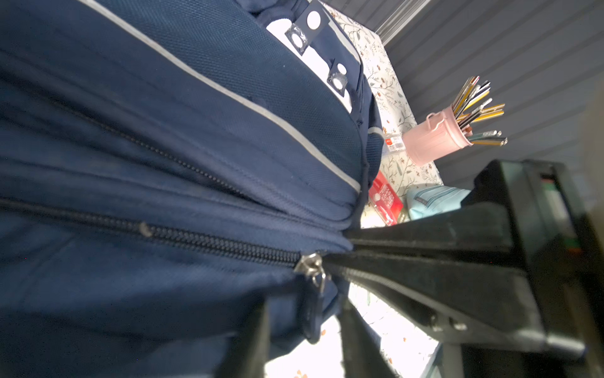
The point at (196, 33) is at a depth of 11.9 centimetres.
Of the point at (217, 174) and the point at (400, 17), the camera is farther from the point at (400, 17).
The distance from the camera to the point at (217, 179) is 8.7 centimetres.
